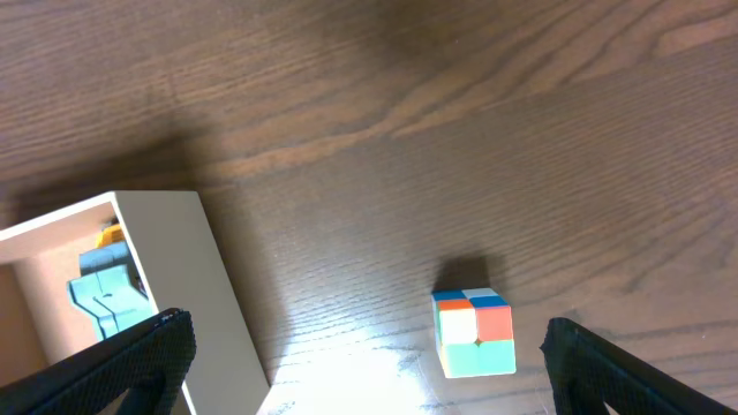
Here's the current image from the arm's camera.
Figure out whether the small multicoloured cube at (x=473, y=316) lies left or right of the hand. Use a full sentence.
With respect to the fingers, the small multicoloured cube at (x=473, y=316) is located on the right.

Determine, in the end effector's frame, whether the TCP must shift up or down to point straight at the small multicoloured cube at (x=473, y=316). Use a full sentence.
In the gripper frame, pointing straight at the small multicoloured cube at (x=473, y=316) requires the gripper to move down.

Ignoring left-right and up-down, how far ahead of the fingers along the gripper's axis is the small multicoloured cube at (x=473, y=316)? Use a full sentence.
Counting only the direction the gripper points, the small multicoloured cube at (x=473, y=316) is ahead of the jaw tips by 13.6 centimeters.

